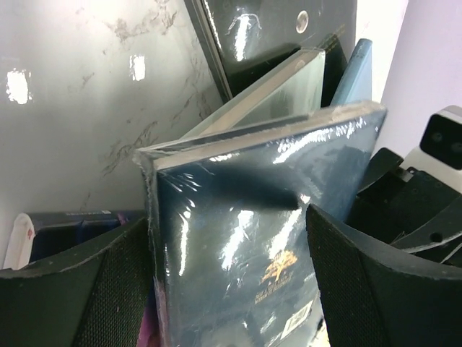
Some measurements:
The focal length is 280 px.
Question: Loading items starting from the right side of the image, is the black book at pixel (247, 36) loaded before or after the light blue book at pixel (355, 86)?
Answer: after

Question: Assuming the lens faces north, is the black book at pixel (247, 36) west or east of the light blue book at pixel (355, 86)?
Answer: west

